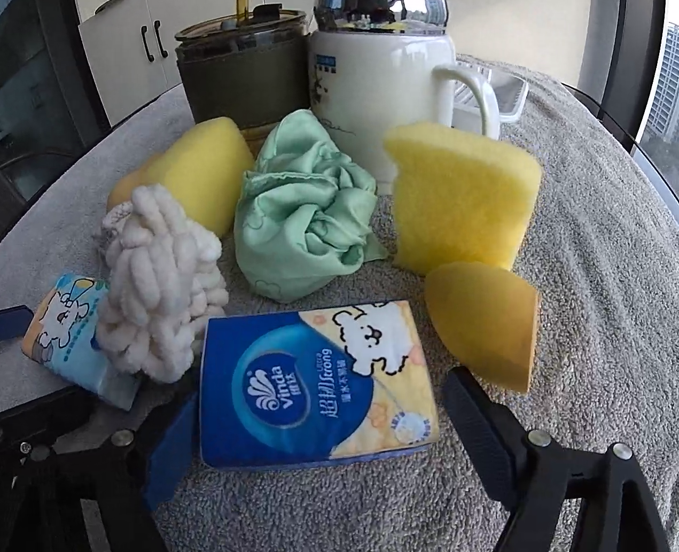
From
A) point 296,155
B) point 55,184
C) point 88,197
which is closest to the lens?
point 296,155

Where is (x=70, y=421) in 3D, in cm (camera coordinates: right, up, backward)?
(-11.0, -5.9, -9.1)

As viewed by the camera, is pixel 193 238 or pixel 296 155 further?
pixel 296 155

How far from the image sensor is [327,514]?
89 mm

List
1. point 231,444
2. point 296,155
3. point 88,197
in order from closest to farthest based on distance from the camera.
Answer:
point 231,444 → point 296,155 → point 88,197

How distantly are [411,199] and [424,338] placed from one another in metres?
0.06

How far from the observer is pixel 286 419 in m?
0.09

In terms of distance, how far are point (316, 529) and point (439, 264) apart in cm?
11.5

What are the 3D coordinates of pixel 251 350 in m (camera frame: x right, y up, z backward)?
(-0.029, -0.025, -0.104)

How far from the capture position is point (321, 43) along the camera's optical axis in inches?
5.54

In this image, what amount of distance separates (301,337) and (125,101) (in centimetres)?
126.2

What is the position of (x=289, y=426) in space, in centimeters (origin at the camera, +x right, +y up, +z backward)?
(-1.5, -4.4, -8.9)

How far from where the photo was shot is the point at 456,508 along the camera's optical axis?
0.09 meters

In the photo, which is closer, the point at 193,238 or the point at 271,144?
the point at 193,238

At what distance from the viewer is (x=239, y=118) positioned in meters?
0.17

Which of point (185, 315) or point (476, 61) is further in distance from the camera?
point (476, 61)

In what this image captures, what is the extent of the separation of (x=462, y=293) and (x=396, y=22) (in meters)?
0.13

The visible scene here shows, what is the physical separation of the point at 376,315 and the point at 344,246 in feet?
0.11

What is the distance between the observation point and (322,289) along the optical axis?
0.15 m

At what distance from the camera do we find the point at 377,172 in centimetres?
18.2

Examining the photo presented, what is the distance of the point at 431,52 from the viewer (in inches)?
5.21

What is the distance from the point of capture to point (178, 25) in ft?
2.11

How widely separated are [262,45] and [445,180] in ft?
0.41
